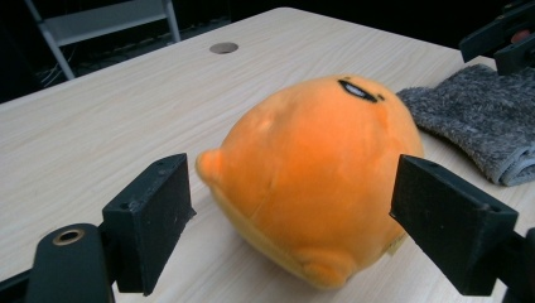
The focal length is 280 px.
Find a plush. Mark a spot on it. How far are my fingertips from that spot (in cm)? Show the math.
Where the fingertips would meet: at (290, 169), depth ≈ 11.4 cm
Plush: at (316, 176), depth ≈ 13.3 cm
Ahead = object depth − fingertip depth = 13.3 − 11.4 = 1.9 cm
Right of the fingertips ≈ 1.4 cm
Down from the fingertips ≈ 0.4 cm
Straight-line distance = √(ahead² + right² + down²) = √(1.9² + 1.4² + 0.4²) = 2.4 cm
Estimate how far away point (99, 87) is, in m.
0.384
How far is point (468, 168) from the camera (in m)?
0.255
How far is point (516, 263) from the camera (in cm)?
6.2
